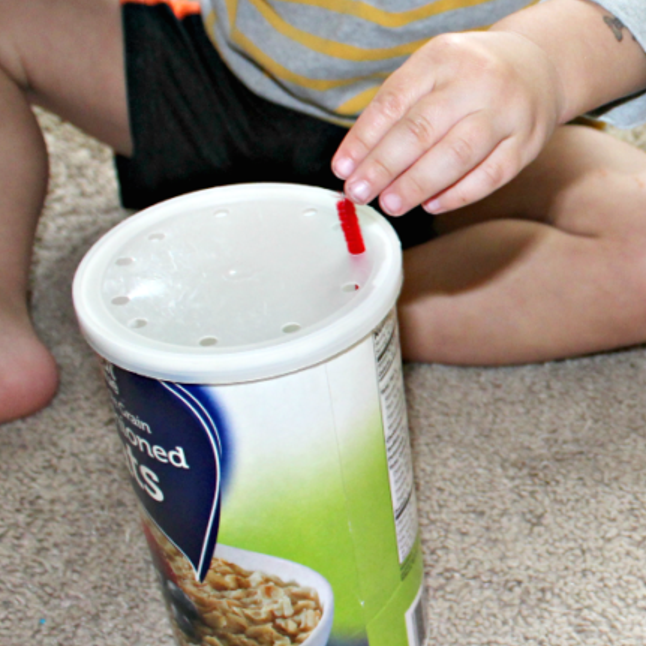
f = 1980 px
Check the length of the white plastic lid. Give it in m. A rough figure will do. Answer in a sentence. -> My estimate is 0.13 meters.
